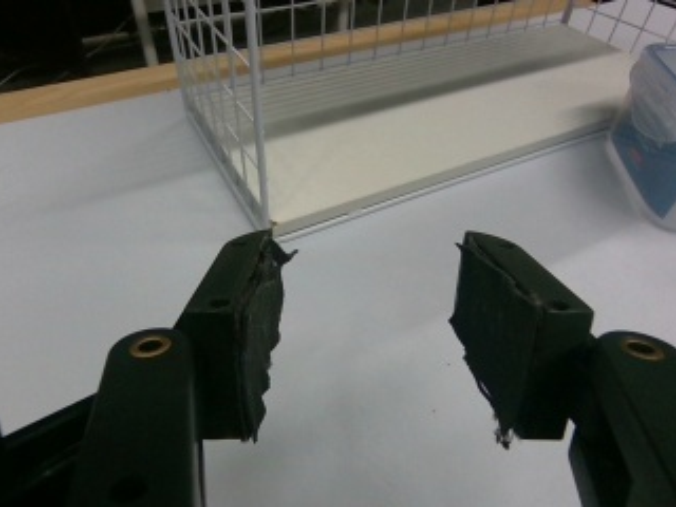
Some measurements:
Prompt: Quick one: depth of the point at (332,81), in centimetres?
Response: 36.6 centimetres

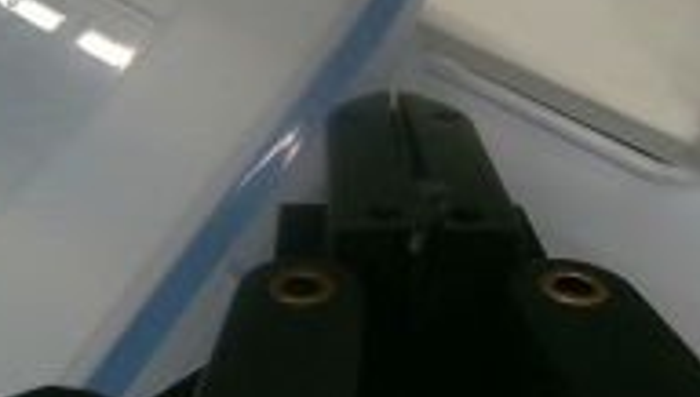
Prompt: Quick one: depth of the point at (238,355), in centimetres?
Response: 6.6 centimetres

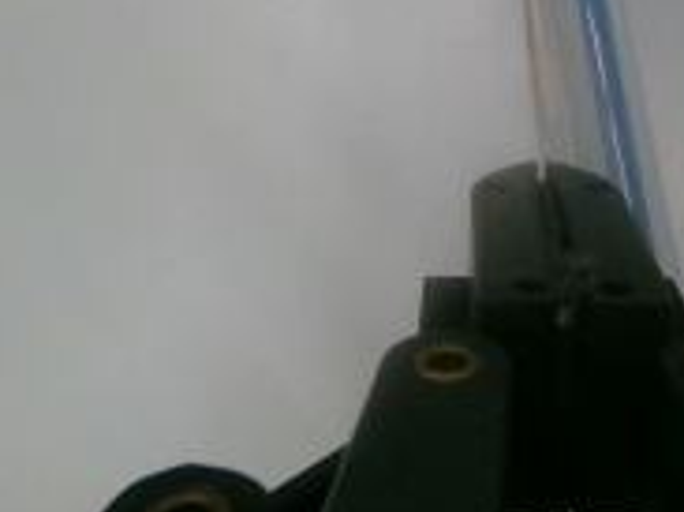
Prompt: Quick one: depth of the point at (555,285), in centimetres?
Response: 8.1 centimetres

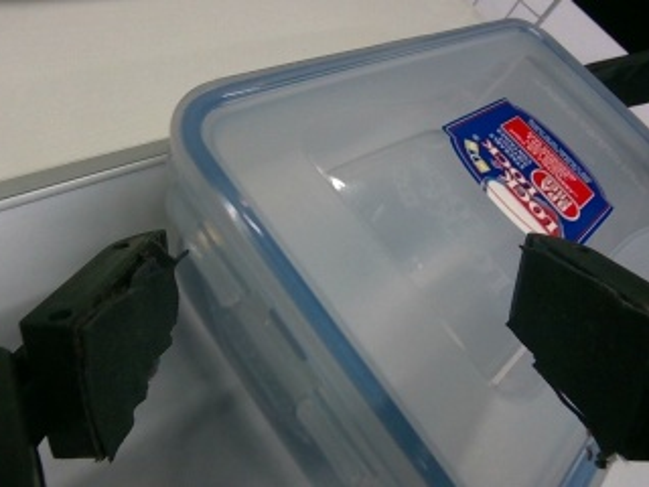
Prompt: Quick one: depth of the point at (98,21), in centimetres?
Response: 17.6 centimetres

